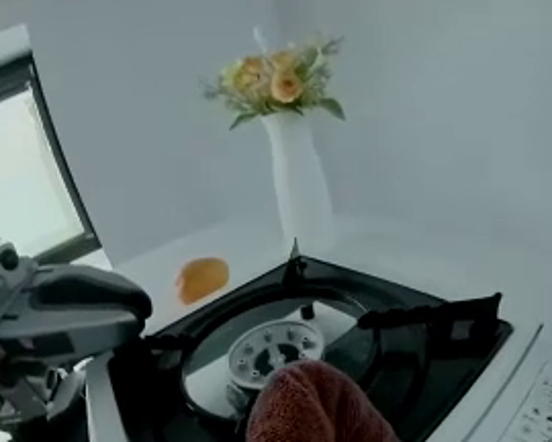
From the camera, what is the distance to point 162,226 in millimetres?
1322

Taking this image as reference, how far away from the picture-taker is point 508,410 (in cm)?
10.0

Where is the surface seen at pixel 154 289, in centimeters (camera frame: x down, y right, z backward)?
(12.5, -24.0, -57.6)

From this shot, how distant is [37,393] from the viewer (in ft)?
0.625

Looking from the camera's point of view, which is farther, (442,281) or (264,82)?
(264,82)

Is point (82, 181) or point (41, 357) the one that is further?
point (82, 181)

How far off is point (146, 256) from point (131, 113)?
0.693 metres

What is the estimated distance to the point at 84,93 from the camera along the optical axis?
1112 mm

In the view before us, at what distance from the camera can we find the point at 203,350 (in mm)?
212

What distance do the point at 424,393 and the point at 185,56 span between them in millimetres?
1450

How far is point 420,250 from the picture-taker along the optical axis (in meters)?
0.472

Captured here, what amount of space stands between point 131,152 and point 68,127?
0.863 feet

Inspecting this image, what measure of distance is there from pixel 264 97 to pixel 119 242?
1037mm

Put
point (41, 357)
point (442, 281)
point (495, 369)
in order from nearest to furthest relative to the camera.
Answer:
point (495, 369) → point (41, 357) → point (442, 281)

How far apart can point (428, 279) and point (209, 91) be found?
0.424m

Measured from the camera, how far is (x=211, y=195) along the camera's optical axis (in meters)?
1.396

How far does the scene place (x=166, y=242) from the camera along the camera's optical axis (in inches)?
52.70

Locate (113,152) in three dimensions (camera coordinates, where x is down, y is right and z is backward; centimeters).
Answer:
(-29.6, -63.6, -119.6)

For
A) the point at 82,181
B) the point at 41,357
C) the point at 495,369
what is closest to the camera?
the point at 495,369

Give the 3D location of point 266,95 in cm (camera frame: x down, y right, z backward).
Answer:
(-19.0, -1.4, -47.7)

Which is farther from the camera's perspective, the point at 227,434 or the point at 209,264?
the point at 209,264

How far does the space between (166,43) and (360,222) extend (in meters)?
1.112

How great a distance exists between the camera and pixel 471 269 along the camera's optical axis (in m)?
0.387
